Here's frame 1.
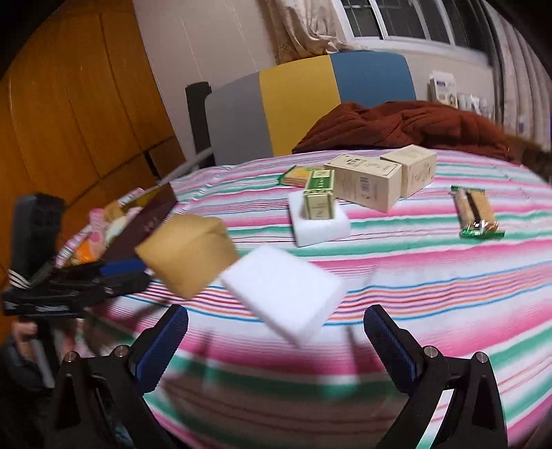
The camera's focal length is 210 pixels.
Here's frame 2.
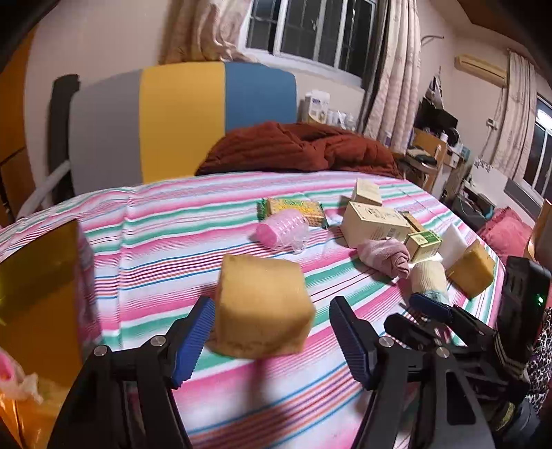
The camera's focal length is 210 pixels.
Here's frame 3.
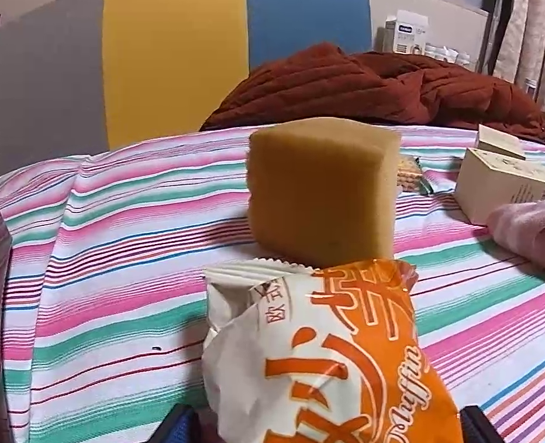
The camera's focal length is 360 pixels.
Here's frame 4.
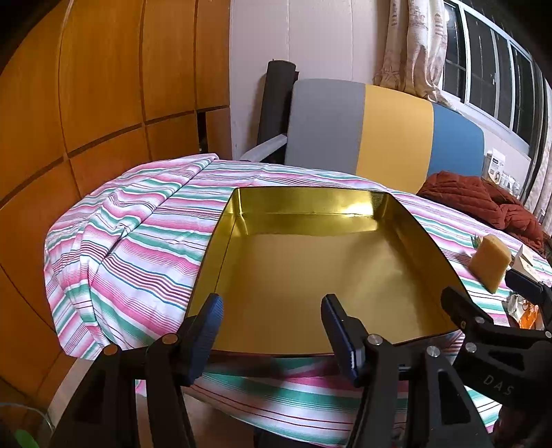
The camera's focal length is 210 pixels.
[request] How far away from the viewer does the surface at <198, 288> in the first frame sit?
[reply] That's 194 mm.
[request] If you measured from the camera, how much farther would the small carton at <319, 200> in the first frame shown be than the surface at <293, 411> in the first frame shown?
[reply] The small carton at <319, 200> in the first frame shown is 103 mm farther back.
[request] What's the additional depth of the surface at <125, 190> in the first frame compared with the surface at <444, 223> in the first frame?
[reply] 836 mm farther.
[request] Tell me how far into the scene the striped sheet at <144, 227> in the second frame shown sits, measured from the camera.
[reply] 256 mm from the camera.
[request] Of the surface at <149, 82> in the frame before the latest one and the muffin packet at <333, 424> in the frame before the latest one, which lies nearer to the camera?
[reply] The muffin packet at <333, 424> in the frame before the latest one sits closer.
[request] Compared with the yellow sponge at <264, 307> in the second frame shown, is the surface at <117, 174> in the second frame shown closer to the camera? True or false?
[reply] False
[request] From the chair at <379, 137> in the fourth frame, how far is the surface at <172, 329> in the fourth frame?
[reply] roughly 1052 mm
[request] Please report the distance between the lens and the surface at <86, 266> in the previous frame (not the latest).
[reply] 192 mm, roughly.
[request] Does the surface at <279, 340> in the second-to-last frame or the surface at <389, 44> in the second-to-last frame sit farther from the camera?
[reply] It's the surface at <389, 44> in the second-to-last frame.
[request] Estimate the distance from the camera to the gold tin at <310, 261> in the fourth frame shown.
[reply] I'd say 269 mm.
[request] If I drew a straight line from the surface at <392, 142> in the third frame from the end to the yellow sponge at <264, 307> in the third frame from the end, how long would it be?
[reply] Approximately 1771 mm.
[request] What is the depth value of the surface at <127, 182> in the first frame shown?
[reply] It's roughly 1028 mm from the lens.
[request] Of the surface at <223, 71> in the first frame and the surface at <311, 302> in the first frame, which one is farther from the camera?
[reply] The surface at <223, 71> in the first frame is deeper.
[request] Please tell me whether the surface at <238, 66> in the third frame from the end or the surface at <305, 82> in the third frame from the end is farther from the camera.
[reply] The farther one is the surface at <305, 82> in the third frame from the end.
